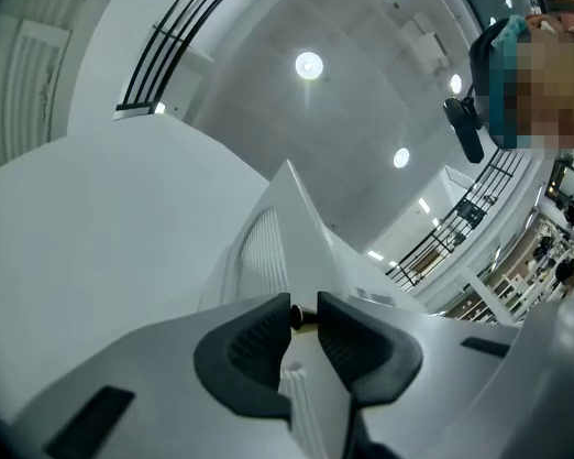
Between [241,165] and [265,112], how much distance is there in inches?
85.93

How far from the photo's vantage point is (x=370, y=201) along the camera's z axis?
183.66 inches

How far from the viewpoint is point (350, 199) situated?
460.0 cm

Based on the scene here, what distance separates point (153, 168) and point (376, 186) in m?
5.00

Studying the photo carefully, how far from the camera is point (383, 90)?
2810 mm

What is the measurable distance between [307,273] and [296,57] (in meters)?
4.17

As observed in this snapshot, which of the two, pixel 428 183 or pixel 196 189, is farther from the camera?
pixel 428 183

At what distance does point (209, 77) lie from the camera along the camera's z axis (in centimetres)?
232.9

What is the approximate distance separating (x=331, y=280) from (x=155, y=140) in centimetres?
168.7

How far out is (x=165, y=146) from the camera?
112.8cm

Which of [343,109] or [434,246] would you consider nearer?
[343,109]

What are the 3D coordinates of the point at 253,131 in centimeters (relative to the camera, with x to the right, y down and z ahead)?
(-78.5, -216.1, 332.5)

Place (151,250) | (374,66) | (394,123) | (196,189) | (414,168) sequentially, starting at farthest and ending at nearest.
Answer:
(414,168), (394,123), (374,66), (196,189), (151,250)

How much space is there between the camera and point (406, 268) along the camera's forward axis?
419.8cm

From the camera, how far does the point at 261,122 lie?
3227mm

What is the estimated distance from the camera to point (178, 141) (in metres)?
1.34

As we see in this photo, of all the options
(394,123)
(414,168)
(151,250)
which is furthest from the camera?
(414,168)

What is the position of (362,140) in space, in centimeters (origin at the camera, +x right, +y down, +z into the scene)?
(188.0, -223.9, 357.4)

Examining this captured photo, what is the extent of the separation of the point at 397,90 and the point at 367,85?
872 millimetres

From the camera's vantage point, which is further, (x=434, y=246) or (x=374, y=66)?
(x=434, y=246)

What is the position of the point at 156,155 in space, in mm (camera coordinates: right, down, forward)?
(-952, -504, 979)

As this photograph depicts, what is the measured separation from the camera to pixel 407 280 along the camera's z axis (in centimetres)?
387.8

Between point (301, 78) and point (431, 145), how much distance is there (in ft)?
13.88
